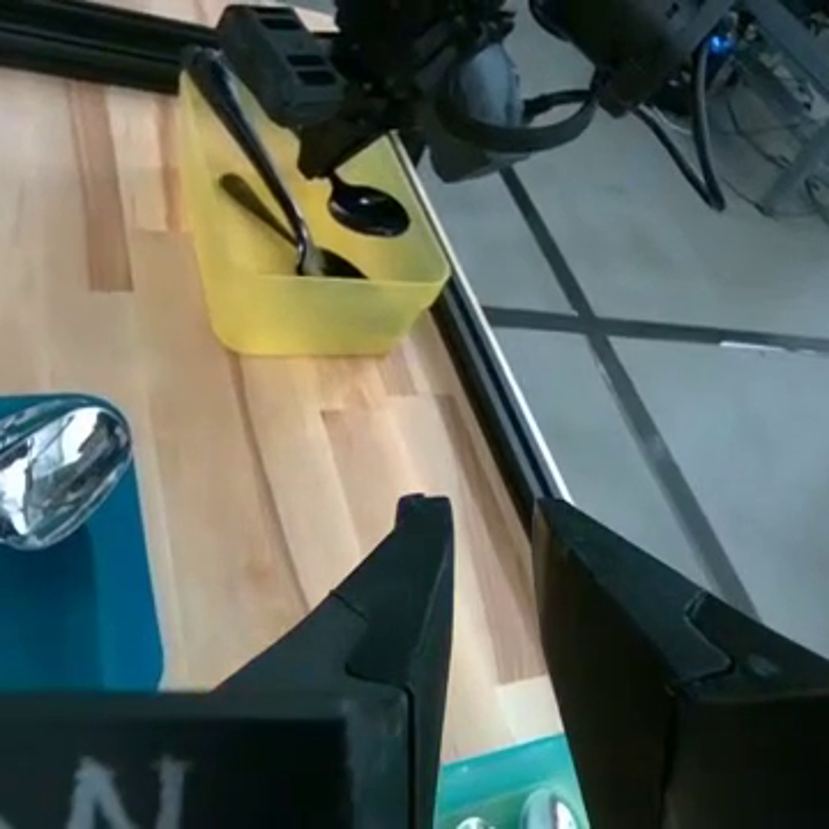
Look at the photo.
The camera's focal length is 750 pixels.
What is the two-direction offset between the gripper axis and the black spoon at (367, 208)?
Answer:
left 2.1 inches / up 0.5 inches
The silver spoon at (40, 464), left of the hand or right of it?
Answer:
left
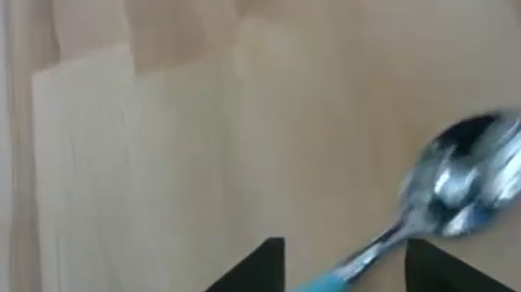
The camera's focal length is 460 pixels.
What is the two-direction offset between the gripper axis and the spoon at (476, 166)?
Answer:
right 1.5 inches / up 0.5 inches
